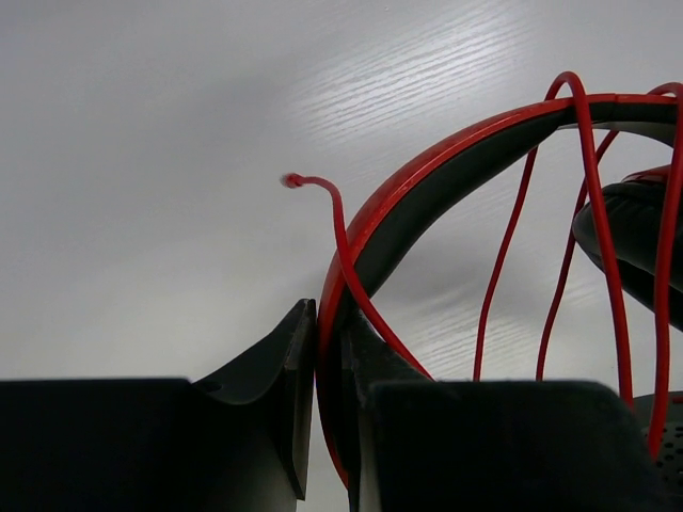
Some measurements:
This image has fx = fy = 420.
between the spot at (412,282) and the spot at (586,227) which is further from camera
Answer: the spot at (412,282)
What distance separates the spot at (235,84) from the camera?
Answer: about 31 cm
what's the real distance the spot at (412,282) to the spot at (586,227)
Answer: about 18 cm
